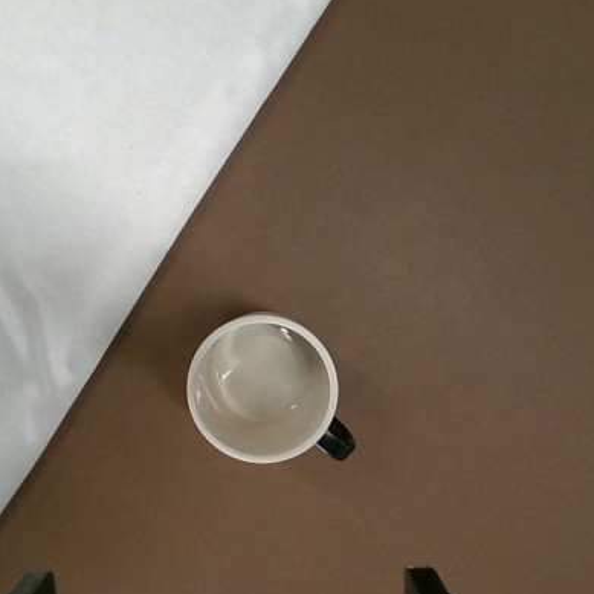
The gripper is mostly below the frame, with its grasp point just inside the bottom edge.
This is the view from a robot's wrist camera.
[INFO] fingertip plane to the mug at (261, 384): 0.292 m
